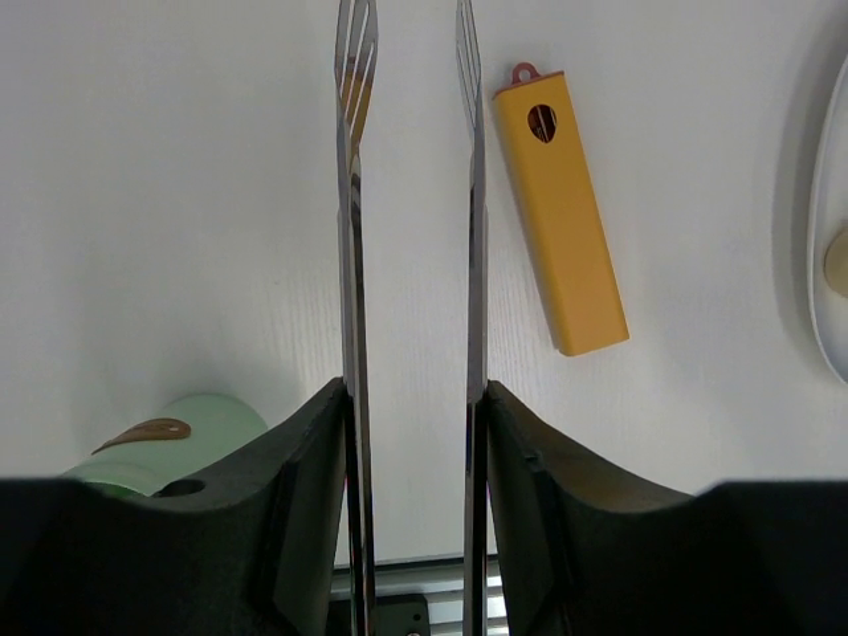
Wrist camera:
[request] Must the end effector translate rightward to align with the white oval plate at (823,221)? (Y/N)
[reply] Y
[request] Is the gripper going to be short of the white oval plate even after moving 470mm in the direction it points? (Y/N)
[reply] N
